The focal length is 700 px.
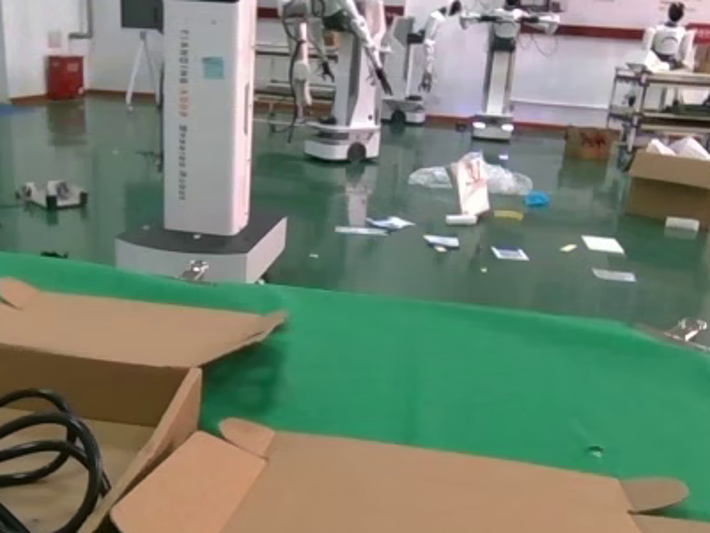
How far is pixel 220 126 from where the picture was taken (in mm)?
2523

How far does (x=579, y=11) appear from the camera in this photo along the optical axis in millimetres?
6526

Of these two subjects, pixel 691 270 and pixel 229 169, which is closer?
pixel 229 169

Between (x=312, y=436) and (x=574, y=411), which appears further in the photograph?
(x=574, y=411)

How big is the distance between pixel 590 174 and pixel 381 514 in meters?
5.908

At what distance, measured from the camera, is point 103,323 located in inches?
25.00

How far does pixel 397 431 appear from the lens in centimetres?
53.0

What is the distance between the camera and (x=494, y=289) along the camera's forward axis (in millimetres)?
3221

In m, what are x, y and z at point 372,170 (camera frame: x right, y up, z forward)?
(0.133, 0.759, 5.568)

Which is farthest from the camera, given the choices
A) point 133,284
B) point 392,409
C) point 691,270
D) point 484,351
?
point 691,270

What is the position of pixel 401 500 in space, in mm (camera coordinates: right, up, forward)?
(27, -141, 416)

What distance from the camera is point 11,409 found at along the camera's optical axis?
1.644 feet

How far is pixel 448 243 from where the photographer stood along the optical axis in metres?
3.853

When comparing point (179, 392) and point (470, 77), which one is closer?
point (179, 392)

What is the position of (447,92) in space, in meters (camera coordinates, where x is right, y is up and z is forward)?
(0.877, 1.670, 6.778)

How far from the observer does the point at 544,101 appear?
6755 millimetres

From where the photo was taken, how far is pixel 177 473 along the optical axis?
378 mm

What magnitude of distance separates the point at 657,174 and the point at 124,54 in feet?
17.554

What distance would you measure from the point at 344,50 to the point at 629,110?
7.952 feet

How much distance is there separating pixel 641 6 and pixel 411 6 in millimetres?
2075

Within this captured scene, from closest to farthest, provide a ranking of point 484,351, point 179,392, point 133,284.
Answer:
point 179,392 → point 484,351 → point 133,284

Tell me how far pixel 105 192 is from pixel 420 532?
4359mm

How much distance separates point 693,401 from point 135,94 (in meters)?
7.439
